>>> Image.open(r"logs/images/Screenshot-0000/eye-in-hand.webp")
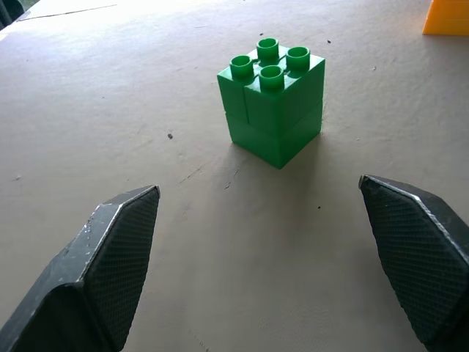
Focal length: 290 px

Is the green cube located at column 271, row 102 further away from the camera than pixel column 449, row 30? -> Nope
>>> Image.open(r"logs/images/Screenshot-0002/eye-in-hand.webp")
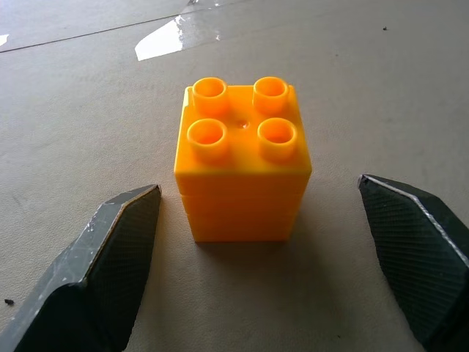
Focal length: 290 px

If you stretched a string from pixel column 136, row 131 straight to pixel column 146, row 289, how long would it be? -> 69 mm
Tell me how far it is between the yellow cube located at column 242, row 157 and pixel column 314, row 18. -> 156 mm
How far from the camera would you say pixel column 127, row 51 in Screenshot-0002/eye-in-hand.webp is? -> 166 mm
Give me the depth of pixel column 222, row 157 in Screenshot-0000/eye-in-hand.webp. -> 149 mm
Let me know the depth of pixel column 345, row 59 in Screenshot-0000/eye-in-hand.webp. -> 185 mm
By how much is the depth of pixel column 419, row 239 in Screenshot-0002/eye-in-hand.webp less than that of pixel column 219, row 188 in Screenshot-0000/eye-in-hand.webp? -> 68 mm
